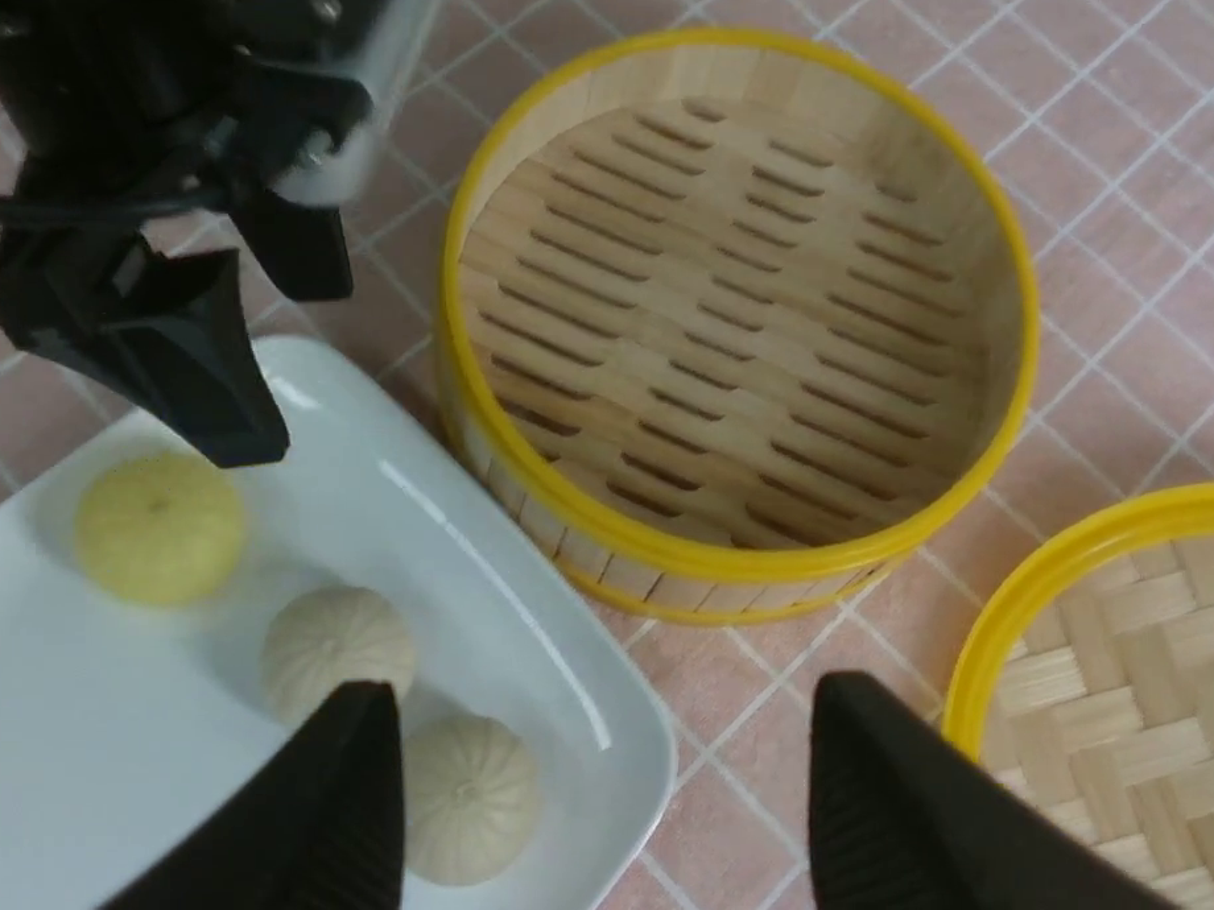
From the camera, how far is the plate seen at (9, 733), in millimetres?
415 millimetres
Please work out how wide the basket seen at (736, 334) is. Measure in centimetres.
23.3 centimetres
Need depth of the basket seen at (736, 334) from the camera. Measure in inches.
18.8 inches
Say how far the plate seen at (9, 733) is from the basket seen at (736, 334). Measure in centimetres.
30.5 centimetres
